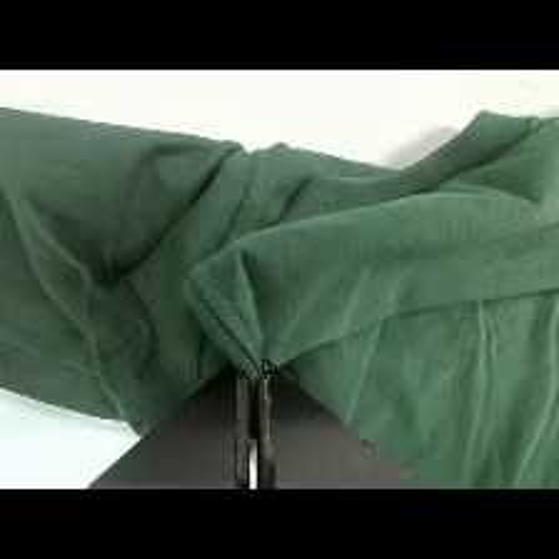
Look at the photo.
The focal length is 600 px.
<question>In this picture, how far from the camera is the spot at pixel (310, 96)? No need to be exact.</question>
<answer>0.25m</answer>
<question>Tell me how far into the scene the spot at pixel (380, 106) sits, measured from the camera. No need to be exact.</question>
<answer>0.27m</answer>
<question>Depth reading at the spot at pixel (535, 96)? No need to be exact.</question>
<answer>0.33m</answer>
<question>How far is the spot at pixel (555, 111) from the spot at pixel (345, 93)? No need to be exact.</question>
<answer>0.15m</answer>
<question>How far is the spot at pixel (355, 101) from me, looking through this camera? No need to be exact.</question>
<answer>0.26m</answer>
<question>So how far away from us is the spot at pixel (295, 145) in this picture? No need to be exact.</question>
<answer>0.25m</answer>
